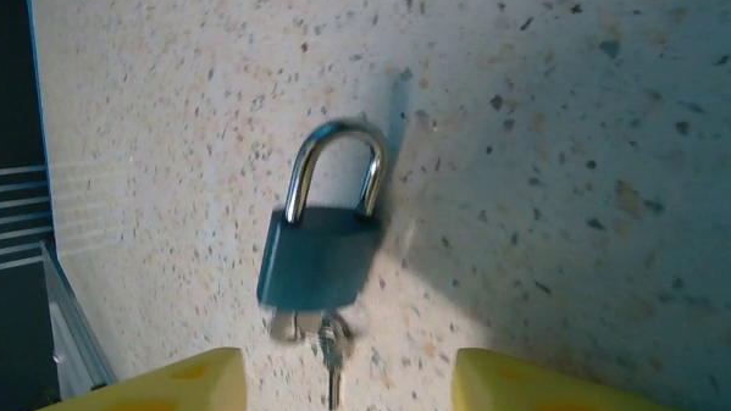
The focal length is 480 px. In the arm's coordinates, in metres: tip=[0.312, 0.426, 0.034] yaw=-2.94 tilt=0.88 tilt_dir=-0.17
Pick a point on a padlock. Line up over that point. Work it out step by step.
Padlock: at (317, 256)
Going straight down, the gripper lands at: (423, 336)
Offset right in the image ~ -0.015 m
Offset up in the image ~ 0.019 m
Image right, in the arm's axes = (cos(yaw), sin(yaw)) = (cos(-2.94), sin(-2.94)) = (-0.980, -0.200)
Image up, in the arm's axes = (-sin(yaw), cos(yaw)) = (0.200, -0.980)
Move = offset right * image right + offset up * image up = -0.015 * (-0.980, -0.200) + 0.019 * (0.200, -0.980) = (0.018, -0.016) m
New position = tip + move = (0.312, 0.426) + (0.018, -0.016) = (0.330, 0.410) m
Distance to move = sqrt(0.018**2 + (-0.016)**2) = 0.024 m
Lined up before the move (within 0.02 m)? 0.024 >= 0.02, so no
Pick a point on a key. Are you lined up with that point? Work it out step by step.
Key: at (334, 359)
Going straight down, the gripper lands at: (423, 336)
Offset right in the image ~ -0.029 m
Offset up in the image ~ -0.018 m
Image right, in the arm's axes = (cos(yaw), sin(yaw)) = (cos(-2.94), sin(-2.94)) = (-0.980, -0.200)
Image up, in the arm's axes = (-sin(yaw), cos(yaw)) = (0.200, -0.980)
Move = offset right * image right + offset up * image up = -0.029 * (-0.980, -0.200) + (-0.018) * (0.200, -0.980) = (0.025, 0.023) m
New position = tip + move = (0.312, 0.426) + (0.025, 0.023) = (0.337, 0.449) m
Distance to move = sqrt(0.025**2 + 0.023**2) = 0.034 m
Lined up (within 0.02 m)? 0.034 >= 0.02, so no
